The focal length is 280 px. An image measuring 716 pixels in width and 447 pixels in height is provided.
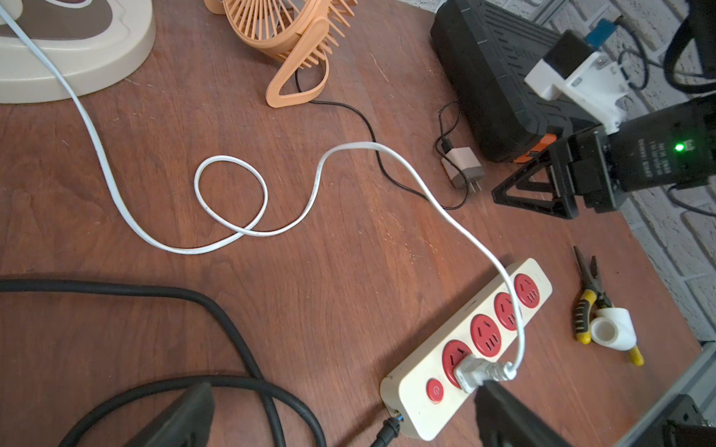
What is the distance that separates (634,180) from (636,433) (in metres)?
0.30

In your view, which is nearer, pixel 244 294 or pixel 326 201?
pixel 244 294

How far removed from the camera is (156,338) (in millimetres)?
175

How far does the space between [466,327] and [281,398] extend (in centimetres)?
16.9

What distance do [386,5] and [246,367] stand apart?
0.55 meters

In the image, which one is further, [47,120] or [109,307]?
[47,120]

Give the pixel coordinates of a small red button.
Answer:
[434,391]

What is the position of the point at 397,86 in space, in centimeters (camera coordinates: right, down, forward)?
(5.4, -18.1, 40.3)

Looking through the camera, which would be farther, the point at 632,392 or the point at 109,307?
the point at 632,392

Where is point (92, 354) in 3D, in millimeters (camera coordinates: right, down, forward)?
(-160, 73, 158)

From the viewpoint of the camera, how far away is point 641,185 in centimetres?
25.8

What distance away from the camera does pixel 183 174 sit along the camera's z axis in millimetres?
223

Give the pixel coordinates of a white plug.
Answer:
(478, 373)

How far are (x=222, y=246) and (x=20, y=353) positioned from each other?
0.390 feet

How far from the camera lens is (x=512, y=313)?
28.9cm

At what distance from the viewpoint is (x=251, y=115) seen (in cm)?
27.5

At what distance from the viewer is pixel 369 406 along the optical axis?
0.22 m

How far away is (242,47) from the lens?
0.30 m

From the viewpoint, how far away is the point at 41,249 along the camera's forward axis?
0.17 metres
